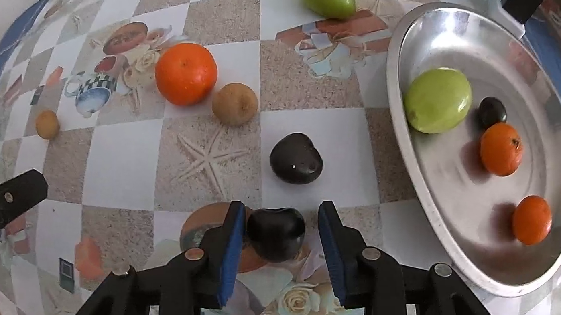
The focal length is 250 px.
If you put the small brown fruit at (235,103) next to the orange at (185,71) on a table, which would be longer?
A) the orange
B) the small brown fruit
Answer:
A)
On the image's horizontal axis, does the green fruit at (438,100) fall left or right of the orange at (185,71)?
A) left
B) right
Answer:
B)
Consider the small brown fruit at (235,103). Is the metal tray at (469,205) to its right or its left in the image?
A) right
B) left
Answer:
A)
